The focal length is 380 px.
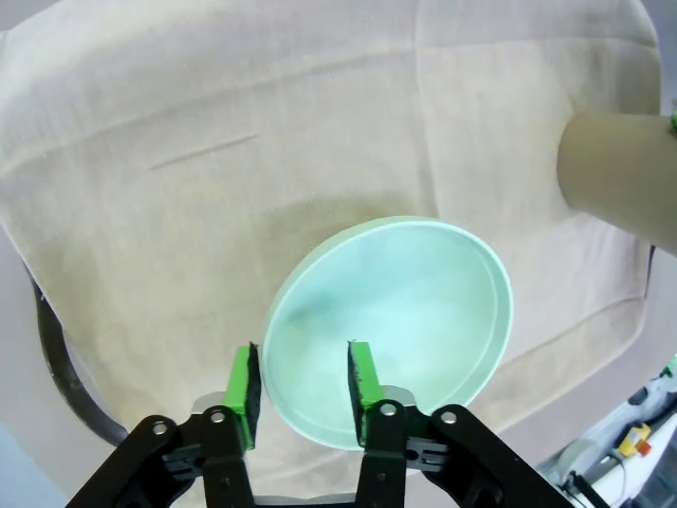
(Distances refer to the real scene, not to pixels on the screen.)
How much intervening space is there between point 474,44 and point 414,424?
182 millimetres

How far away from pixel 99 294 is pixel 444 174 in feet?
0.61

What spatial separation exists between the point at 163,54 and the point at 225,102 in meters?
0.04

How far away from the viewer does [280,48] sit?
0.501 feet

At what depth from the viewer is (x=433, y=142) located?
0.605 feet

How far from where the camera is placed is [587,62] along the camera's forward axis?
0.617 feet

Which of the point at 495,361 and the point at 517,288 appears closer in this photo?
the point at 495,361

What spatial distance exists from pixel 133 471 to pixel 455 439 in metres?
0.09

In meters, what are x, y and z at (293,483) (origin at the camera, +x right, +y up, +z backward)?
(-0.025, -0.149, -0.230)

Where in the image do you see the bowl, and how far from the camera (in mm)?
(402, 319), 185 mm

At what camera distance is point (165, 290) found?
176 mm

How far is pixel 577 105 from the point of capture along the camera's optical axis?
0.20 meters

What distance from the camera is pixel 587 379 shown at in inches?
12.10

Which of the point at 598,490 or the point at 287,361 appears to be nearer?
the point at 287,361

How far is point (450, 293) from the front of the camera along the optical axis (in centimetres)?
17.5

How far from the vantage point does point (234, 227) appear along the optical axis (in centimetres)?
17.5

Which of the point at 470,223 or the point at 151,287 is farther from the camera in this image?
the point at 470,223

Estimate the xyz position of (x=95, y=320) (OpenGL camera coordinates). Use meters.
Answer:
(-0.120, -0.030, -0.170)
